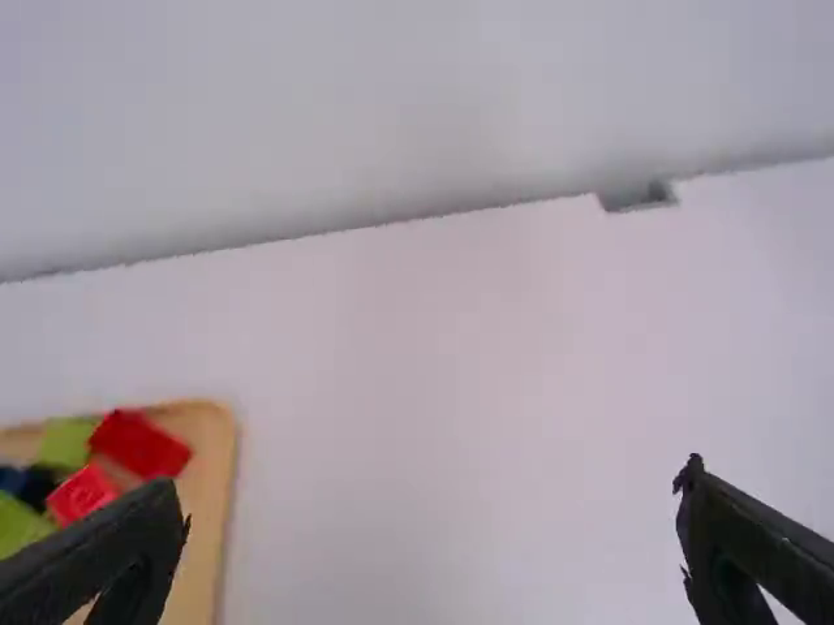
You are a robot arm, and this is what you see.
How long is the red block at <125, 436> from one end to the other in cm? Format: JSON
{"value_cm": 6.6}
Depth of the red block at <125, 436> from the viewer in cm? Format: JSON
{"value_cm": 34.3}
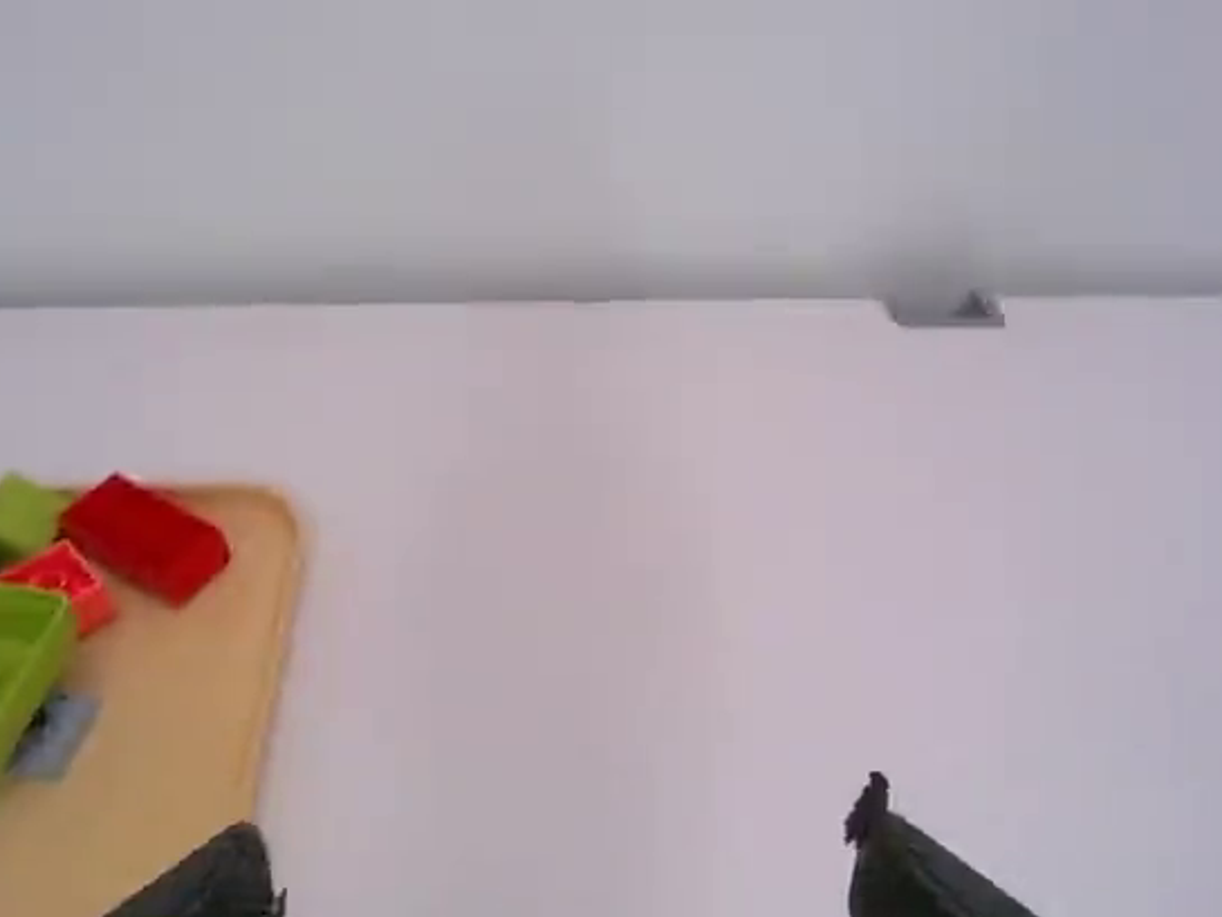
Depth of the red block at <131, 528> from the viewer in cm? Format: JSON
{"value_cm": 35.7}
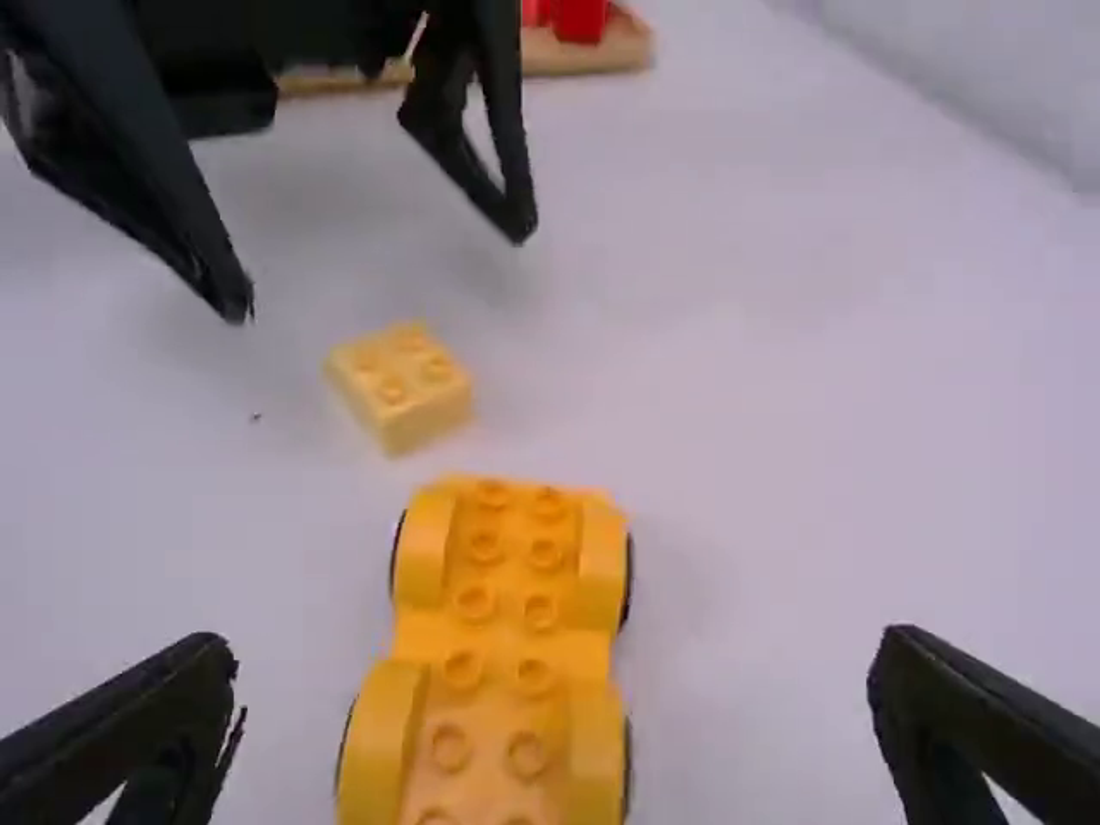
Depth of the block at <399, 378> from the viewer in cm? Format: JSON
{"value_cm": 20.8}
